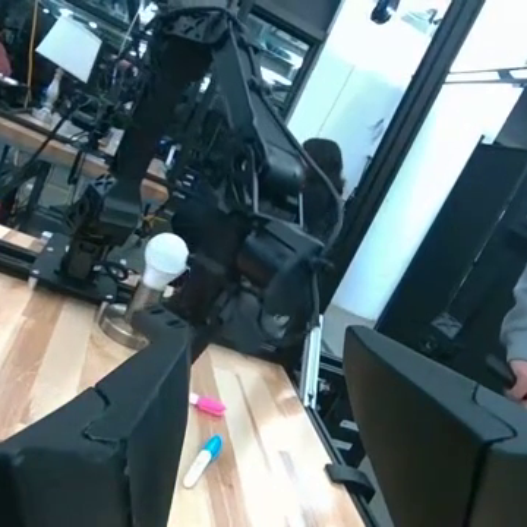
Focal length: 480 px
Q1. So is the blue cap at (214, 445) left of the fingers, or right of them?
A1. Left.

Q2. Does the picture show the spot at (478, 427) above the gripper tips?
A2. No.

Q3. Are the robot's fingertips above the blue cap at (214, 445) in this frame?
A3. Yes.

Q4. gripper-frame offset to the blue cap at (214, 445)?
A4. 2.6 cm left; 29.0 cm down; 30.7 cm forward.

